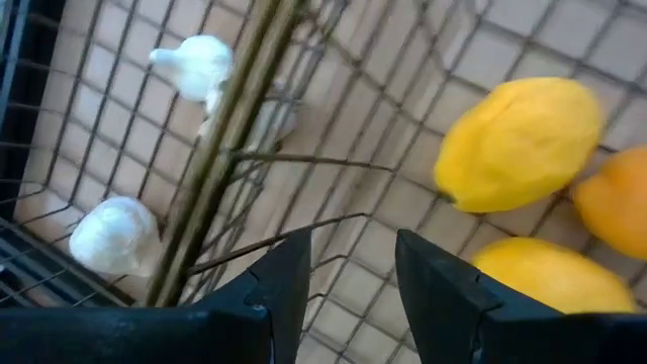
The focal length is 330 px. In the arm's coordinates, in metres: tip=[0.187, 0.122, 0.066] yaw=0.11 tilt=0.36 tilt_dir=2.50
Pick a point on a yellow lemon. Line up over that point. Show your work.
Yellow lemon: at (520, 143)
Going straight down, the gripper lands at: (383, 204)
Error right in the image ≈ 0.056 m
Error up in the image ≈ 0.033 m
Image right, in the arm's axes = (cos(yaw), sin(yaw)) = (cos(0.11), sin(0.11)) = (0.994, 0.110)
Image up, in the arm's axes = (-sin(yaw), cos(yaw)) = (-0.110, 0.994)
Move = error right · image right + error up · image up = 0.056 · (0.994, 0.110) + 0.033 · (-0.110, 0.994) = (0.052, 0.039) m
New position = tip + move = (0.187, 0.122) + (0.052, 0.039) = (0.239, 0.161) m
Distance to move = √(0.052² + 0.039²) = 0.065 m
Lined up before moving (within 0.02 m)? 0.065 ≥ 0.02, so no
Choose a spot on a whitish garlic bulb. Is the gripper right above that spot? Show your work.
Whitish garlic bulb: at (115, 244)
Going straight down, the gripper lands at: (383, 204)
Error right in the image ≈ -0.154 m
Error up in the image ≈ -0.024 m
Image right, in the arm's axes = (cos(yaw), sin(yaw)) = (cos(0.11), sin(0.11)) = (0.994, 0.110)
Image up, in the arm's axes = (-sin(yaw), cos(yaw)) = (-0.110, 0.994)
Move = error right · image right + error up · image up = -0.154 · (0.994, 0.110) + (-0.024) · (-0.110, 0.994) = (-0.150, -0.041) m
New position = tip + move = (0.187, 0.122) + (-0.150, -0.041) = (0.037, 0.081) m
Distance to move = √((-0.150)² + (-0.041)²) = 0.156 m
Lined up (within 0.02 m)? 0.156 ≥ 0.02, so no
